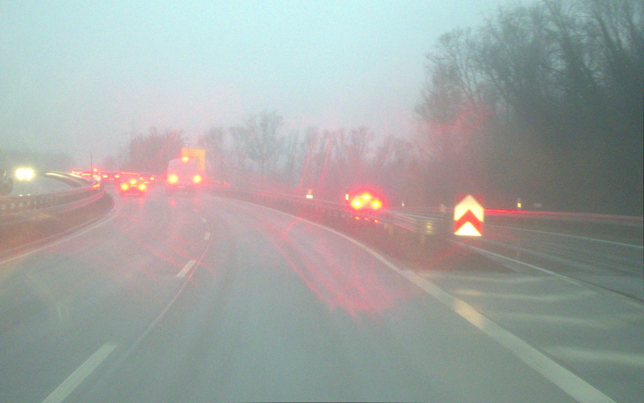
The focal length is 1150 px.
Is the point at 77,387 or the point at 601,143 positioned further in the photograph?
the point at 601,143

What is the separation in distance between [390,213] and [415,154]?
1.17 meters

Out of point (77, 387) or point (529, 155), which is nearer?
point (77, 387)

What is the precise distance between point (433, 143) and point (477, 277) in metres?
2.56

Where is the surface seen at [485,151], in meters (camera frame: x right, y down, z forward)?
(3.05, -0.84, 21.08)

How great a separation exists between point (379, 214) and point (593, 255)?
3.93 metres

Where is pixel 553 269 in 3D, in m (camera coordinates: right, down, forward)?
(4.24, 1.31, 20.86)

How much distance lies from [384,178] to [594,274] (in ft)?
13.7

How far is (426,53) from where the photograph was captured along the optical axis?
21071 mm

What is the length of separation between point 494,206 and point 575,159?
1.68 m

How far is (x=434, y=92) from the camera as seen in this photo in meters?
21.1

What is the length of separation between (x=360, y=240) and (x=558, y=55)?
491 cm

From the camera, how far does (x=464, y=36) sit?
68.6 ft

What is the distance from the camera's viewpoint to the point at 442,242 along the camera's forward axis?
21.1m

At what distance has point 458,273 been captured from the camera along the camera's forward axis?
21.1m

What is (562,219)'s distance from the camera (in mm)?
20817

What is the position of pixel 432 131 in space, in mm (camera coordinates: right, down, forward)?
(2066, -1207, 21152)

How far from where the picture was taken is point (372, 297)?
2113cm

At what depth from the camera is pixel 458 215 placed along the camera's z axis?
2114cm

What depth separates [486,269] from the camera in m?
21.0
